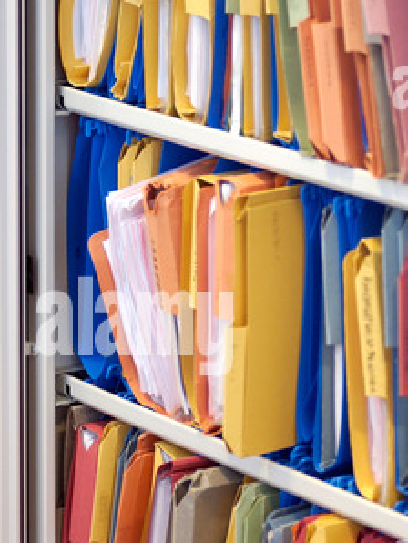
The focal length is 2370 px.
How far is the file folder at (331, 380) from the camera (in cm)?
204.4
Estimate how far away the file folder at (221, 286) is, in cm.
212.1
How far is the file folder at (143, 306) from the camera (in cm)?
219.6
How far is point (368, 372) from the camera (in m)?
2.015
